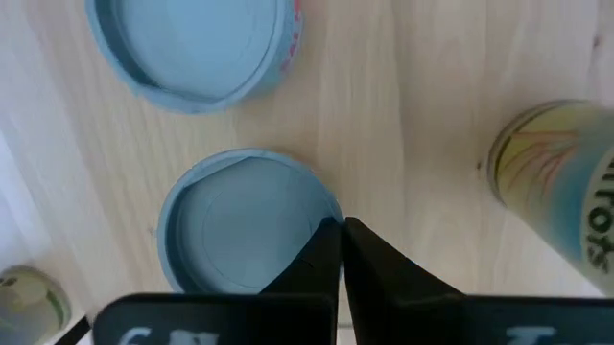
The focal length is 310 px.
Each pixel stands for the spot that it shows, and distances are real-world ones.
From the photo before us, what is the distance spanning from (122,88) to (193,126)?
3.6cm

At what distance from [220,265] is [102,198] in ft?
0.28

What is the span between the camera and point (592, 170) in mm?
100

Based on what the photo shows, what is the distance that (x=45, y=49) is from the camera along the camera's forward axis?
0.14 m

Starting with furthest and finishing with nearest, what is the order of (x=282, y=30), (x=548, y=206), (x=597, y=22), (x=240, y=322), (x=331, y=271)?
(x=597, y=22), (x=548, y=206), (x=282, y=30), (x=331, y=271), (x=240, y=322)

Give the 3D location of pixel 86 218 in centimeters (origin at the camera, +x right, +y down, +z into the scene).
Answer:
(-11.8, 2.2, 16.3)

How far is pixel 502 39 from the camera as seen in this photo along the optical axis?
0.15 metres

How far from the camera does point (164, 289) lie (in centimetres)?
17.0

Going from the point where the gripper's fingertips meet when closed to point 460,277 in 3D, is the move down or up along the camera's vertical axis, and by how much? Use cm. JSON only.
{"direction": "down", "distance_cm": 4.4}

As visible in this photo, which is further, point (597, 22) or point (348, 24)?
point (597, 22)

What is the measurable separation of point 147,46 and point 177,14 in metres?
0.01

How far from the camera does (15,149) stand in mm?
157

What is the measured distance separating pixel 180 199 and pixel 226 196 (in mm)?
17

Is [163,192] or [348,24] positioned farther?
[163,192]

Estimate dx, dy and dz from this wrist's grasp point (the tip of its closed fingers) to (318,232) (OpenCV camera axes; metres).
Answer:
(-0.008, -0.002, -0.017)

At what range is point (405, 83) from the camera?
0.16 meters

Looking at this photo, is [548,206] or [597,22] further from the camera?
[597,22]

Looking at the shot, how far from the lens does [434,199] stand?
0.18 m

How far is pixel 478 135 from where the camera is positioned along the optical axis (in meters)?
0.17

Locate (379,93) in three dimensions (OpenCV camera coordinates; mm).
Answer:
(28, -33, 124)

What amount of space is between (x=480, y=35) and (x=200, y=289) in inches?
6.72

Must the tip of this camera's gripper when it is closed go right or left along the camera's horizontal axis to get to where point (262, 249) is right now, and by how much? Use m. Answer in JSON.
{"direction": "left", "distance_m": 0.028}

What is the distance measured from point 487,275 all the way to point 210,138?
0.18m

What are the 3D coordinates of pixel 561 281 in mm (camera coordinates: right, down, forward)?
(152, 64, 185)

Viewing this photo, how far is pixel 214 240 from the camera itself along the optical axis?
11.7cm

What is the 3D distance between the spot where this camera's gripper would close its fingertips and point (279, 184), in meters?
0.03

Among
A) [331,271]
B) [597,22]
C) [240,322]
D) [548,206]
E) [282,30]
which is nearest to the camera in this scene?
[240,322]
